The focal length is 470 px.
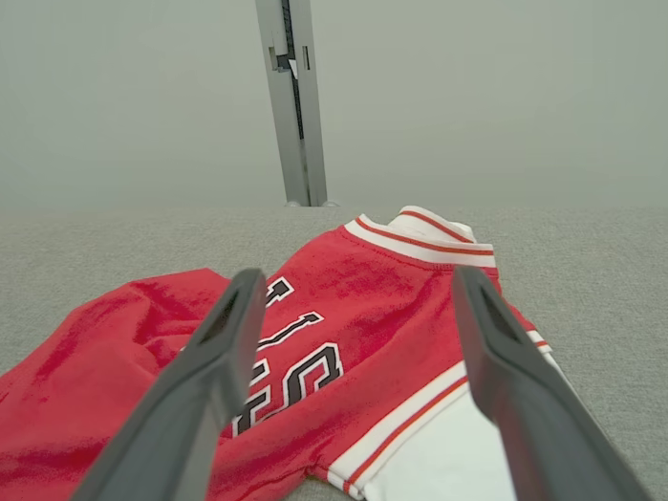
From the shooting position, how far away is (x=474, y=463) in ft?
0.767

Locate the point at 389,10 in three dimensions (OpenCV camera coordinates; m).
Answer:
(0.082, -0.348, 0.674)

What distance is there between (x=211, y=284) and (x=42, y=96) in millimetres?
713

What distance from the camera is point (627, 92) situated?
26.70 inches

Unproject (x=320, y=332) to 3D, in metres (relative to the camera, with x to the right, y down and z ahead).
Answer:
(-0.007, 0.047, 0.270)

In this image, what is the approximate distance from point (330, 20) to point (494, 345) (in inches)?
27.90

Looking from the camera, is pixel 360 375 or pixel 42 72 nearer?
pixel 360 375

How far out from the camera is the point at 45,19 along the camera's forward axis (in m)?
0.758

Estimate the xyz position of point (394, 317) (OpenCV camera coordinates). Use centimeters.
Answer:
(3.8, 4.1, 29.0)

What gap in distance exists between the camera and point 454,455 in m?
0.238

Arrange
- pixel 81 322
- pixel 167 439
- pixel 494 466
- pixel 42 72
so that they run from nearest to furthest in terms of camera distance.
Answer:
pixel 167 439, pixel 494 466, pixel 81 322, pixel 42 72

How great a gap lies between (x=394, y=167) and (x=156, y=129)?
423 mm

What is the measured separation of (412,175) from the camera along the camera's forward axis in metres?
0.797

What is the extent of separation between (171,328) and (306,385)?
123mm

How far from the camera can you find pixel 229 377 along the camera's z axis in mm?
84

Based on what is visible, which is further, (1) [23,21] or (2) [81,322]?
(1) [23,21]

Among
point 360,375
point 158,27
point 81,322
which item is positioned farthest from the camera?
point 158,27

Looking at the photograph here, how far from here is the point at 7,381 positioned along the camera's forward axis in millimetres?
306

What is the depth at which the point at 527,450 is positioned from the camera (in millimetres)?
69

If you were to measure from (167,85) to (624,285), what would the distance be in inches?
28.51

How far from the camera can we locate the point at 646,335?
1.024ft

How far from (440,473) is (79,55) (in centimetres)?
84.9

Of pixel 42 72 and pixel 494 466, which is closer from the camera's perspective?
pixel 494 466
